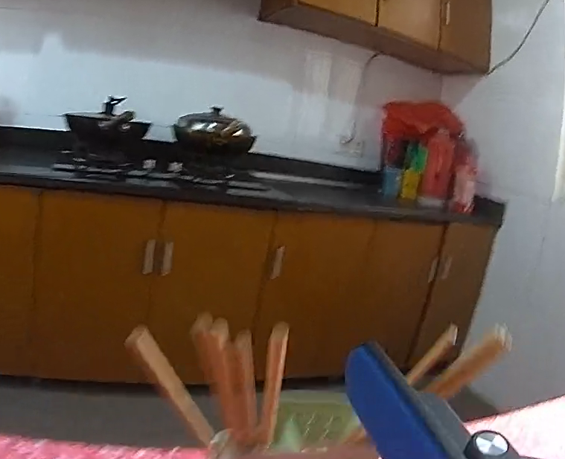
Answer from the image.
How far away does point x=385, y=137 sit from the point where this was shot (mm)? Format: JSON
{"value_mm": 2187}
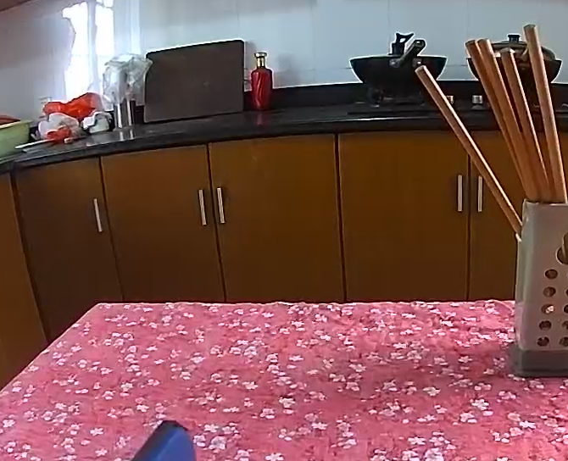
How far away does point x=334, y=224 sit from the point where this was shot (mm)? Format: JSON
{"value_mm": 1497}
